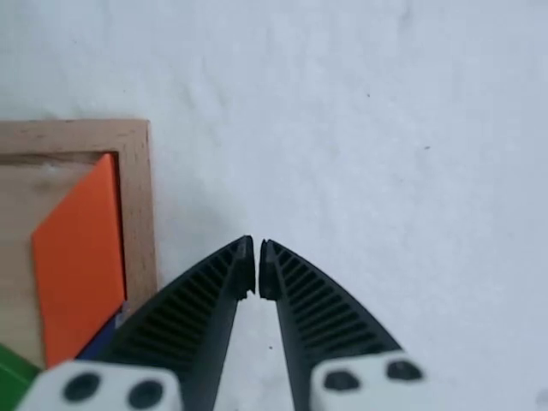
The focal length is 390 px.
depth from camera for point column 32, row 37
Answer in cm. No need to be exact.
Answer: 12
depth from camera for point column 497, row 347
Answer in cm. No need to be exact.
Answer: 16
depth from camera for point column 74, row 182
Answer in cm. No need to be exact.
Answer: 12
depth from camera for point column 272, row 330
Answer in cm. No need to be exact.
Answer: 14
depth from camera for point column 503, row 117
Answer in cm. No need to be exact.
Answer: 15
depth from camera for point column 322, row 80
Answer in cm. No need to be exact.
Answer: 14
Let me know the depth of point column 181, row 183. Answer in cm. No need to be exact.
Answer: 13
Now find how far point column 322, row 80 is from point column 497, row 347. Answer in cm. No need to be exact.
Answer: 13
